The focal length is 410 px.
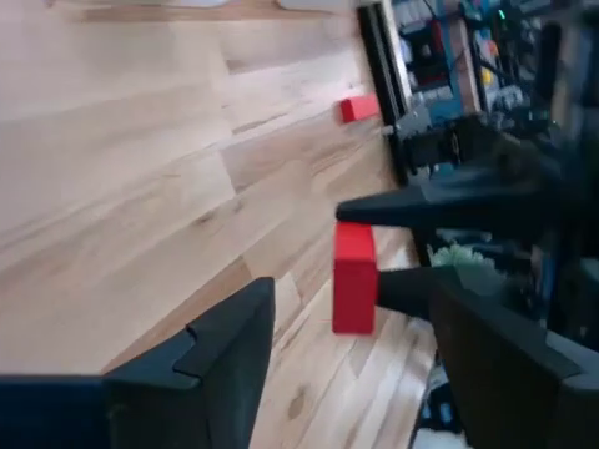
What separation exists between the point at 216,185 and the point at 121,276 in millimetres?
102

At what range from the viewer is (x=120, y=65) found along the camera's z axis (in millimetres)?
254

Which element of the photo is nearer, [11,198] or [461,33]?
[11,198]

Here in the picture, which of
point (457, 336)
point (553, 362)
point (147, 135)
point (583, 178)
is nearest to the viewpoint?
point (553, 362)

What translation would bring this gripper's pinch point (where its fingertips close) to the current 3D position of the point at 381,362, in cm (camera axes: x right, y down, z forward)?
(9.1, 16.1, 41.3)

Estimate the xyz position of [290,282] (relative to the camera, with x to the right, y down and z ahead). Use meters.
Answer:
(-0.008, 0.054, 0.377)

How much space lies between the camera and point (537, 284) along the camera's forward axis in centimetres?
16.1

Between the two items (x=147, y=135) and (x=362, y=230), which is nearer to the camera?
(x=362, y=230)

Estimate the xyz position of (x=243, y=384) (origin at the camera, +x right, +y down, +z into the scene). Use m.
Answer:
(-0.010, 0.030, 0.077)

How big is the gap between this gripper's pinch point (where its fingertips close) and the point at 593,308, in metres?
0.10

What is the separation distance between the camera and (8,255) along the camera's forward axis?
0.638 feet

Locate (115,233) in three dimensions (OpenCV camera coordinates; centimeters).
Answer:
(-10.6, 0.5, 24.0)

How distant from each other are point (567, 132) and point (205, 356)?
0.17 meters

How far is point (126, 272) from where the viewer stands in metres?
0.24

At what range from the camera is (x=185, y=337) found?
0.07 meters

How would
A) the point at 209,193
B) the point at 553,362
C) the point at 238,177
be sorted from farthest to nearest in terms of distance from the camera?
the point at 238,177
the point at 209,193
the point at 553,362

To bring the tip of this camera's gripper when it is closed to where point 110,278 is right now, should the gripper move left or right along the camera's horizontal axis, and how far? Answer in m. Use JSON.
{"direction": "left", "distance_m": 0.123}

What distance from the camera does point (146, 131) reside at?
26.4 centimetres

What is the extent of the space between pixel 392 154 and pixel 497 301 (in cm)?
49.7

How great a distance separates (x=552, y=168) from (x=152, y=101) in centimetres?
23.5

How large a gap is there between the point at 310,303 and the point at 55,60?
0.920 feet

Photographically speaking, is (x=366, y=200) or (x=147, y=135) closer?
(x=366, y=200)

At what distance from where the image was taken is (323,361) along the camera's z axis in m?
0.41

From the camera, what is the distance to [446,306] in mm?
96

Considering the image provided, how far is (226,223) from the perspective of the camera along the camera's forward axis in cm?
31.6

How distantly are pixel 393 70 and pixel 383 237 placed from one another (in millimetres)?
270

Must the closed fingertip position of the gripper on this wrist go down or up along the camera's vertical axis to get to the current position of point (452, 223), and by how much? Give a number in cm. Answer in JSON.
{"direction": "up", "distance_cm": 2.0}
